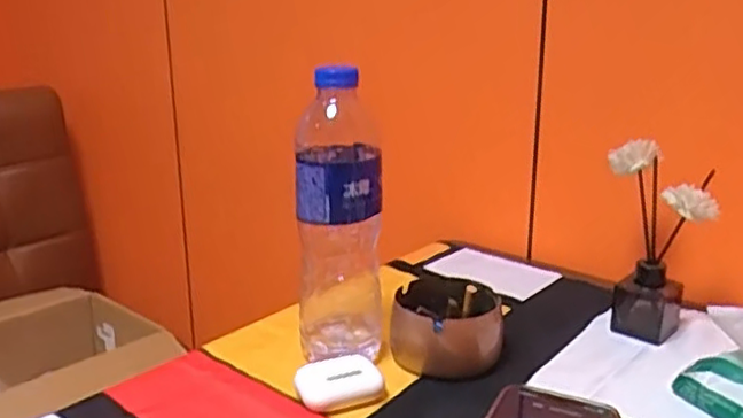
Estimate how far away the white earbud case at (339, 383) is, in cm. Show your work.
Endpoints: (296, 392), (381, 373)
Real size ≈ 6.2 cm
Apparent size = √((381 − 296)² + (392 − 373)²) = 87 px
Focal length ≈ 750 px
Distance from the camera = focal length × real size / apparent size = 750 × 6.2 / 87 = 53.4 cm
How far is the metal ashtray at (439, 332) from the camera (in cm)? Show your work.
Endpoints: (390, 326), (503, 326)
Real size ≈ 9.0 cm
Apparent size = 503 − 390 = 113 px
Distance from the camera = focal length × real size / apparent size = 750 × 9.0 / 113 = 59.7 cm
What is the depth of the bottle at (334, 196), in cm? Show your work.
Endpoints: (338, 65), (338, 355)
Real size ≈ 21.9 cm
Apparent size = 355 − 65 = 290 px
Distance from the camera = focal length × real size / apparent size = 750 × 21.9 / 290 = 56.6 cm
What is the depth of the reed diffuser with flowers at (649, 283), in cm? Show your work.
Endpoints: (653, 139), (657, 345)
Real size ≈ 17.2 cm
Apparent size = √((657 − 653)² + (345 − 139)²) = 206 px
Distance from the camera = focal length × real size / apparent size = 750 × 17.2 / 206 = 62.6 cm
